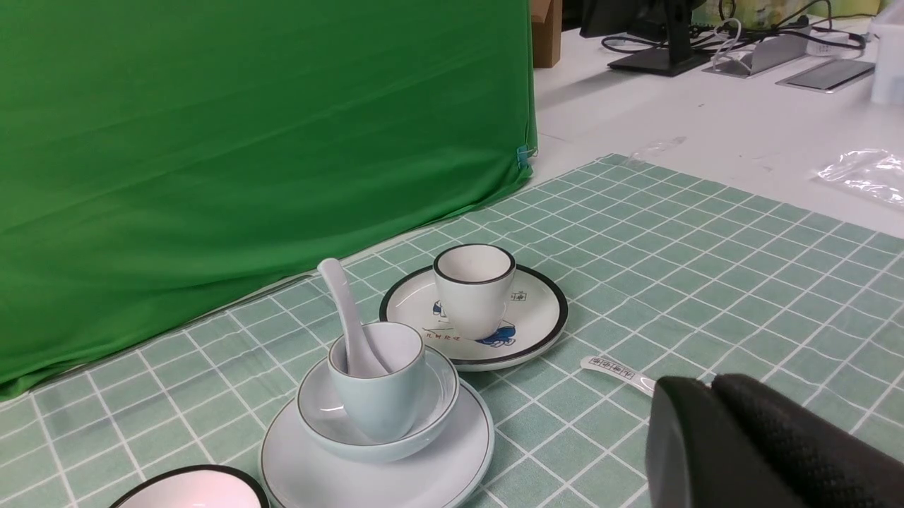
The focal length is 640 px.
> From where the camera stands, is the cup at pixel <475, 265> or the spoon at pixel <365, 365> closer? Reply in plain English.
Looks like the spoon.
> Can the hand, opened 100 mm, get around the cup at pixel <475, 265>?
Yes
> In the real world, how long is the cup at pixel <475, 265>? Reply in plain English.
Approximately 93 mm.
